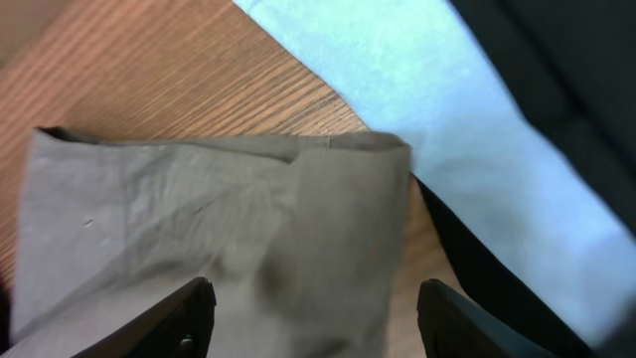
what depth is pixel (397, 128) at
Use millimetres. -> 163 millimetres
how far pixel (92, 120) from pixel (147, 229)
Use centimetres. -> 8.8 centimetres
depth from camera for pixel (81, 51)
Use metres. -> 0.229 metres
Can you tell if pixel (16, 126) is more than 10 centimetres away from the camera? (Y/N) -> Y
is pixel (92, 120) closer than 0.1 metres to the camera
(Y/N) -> N
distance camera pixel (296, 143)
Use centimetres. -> 18.4 centimetres
